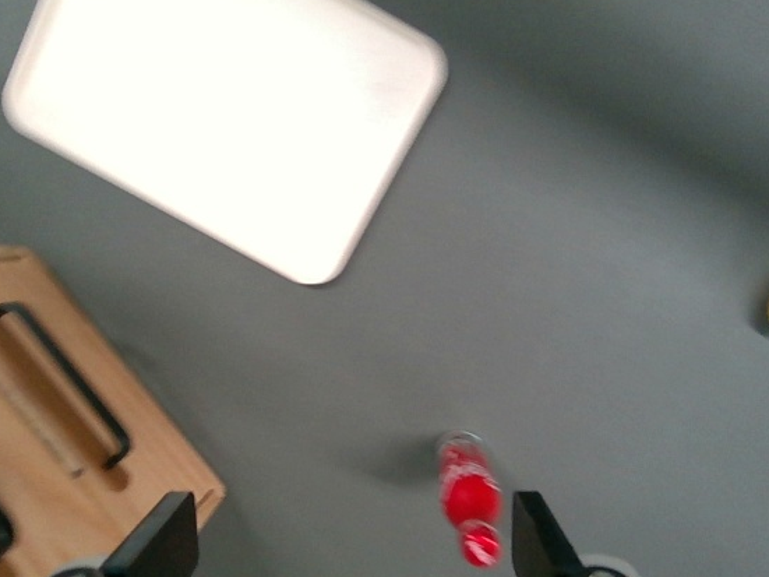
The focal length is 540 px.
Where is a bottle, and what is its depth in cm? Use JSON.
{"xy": [469, 491], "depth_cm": 46.4}
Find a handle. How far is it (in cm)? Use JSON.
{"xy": [10, 306], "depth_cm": 46.2}
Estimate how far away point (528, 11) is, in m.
0.519
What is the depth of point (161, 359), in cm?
58.8
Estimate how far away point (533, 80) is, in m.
0.528
